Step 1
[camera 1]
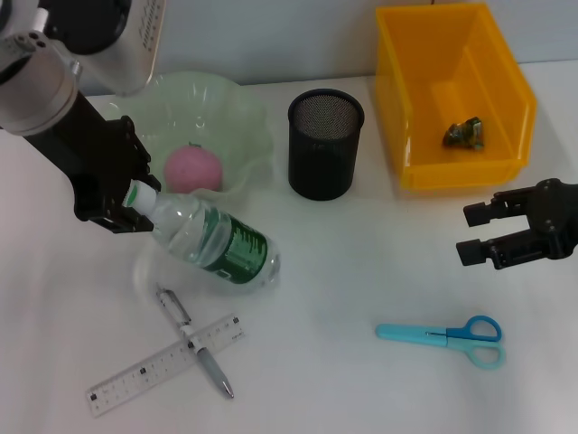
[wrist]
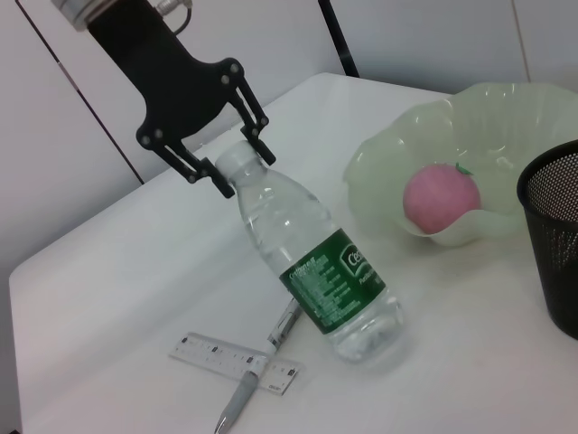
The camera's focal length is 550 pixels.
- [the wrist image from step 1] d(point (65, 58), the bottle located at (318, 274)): 59 centimeters
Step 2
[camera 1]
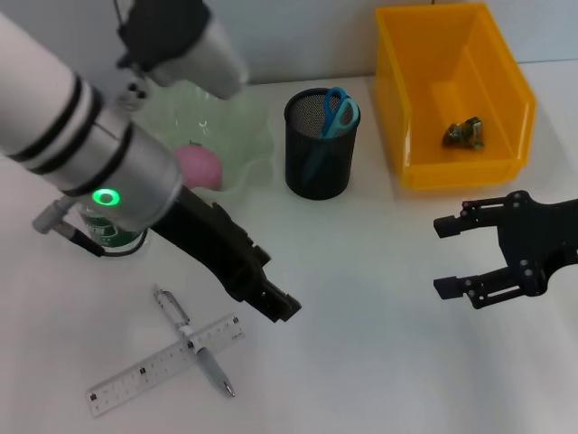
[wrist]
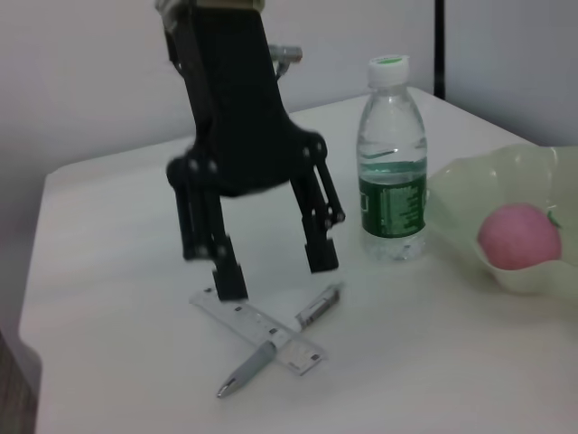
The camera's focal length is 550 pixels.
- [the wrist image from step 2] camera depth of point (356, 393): 37 centimeters
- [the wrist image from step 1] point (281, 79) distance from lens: 92 centimeters
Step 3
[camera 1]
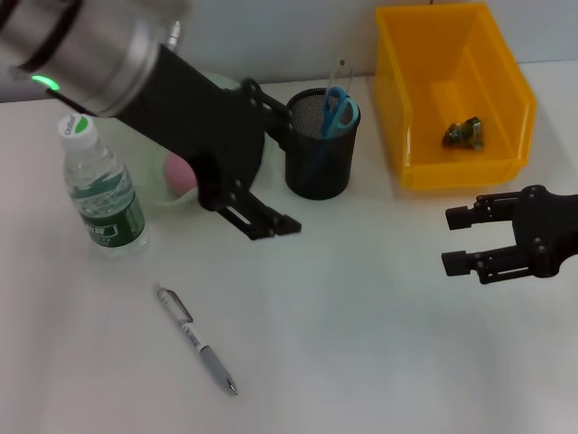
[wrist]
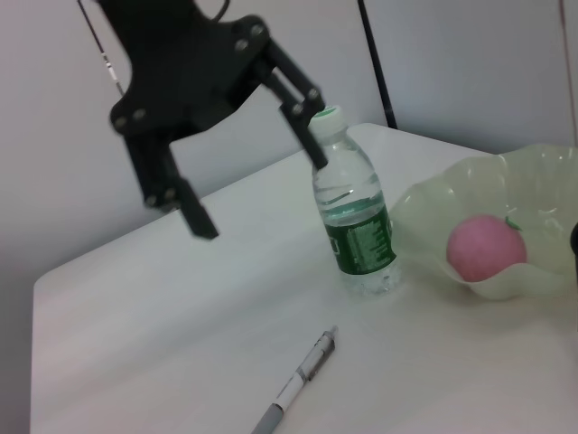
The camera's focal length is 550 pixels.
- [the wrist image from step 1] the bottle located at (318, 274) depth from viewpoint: 36 centimeters
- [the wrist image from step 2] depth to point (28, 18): 72 centimeters
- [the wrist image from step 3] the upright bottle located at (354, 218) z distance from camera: 47 centimeters
